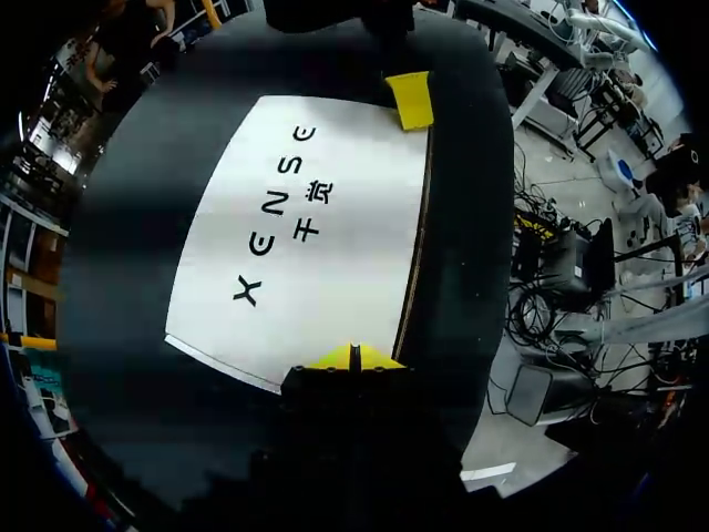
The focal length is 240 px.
Operator: Where along the depth axis is point (x=264, y=77), counting from the camera, in inches?
Robot: Close to 8.3 inches.
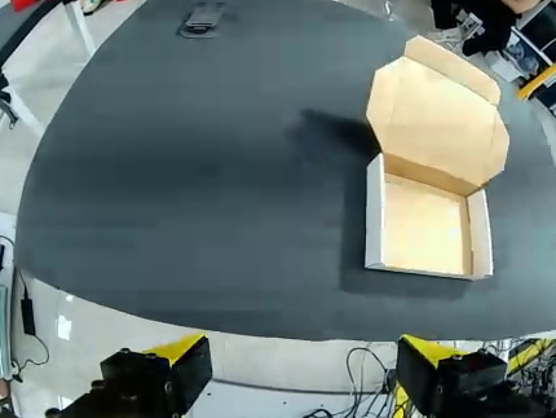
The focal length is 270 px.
Operator: Where along the depth axis is point (x=361, y=351), counting from the camera, in inches?
Robot: Close to 37.8 inches.
